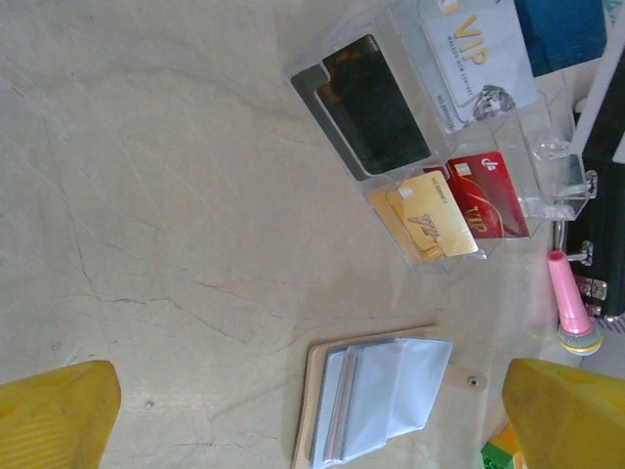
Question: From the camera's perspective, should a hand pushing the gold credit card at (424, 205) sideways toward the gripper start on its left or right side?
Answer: Right

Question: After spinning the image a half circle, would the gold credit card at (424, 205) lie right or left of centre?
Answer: Left

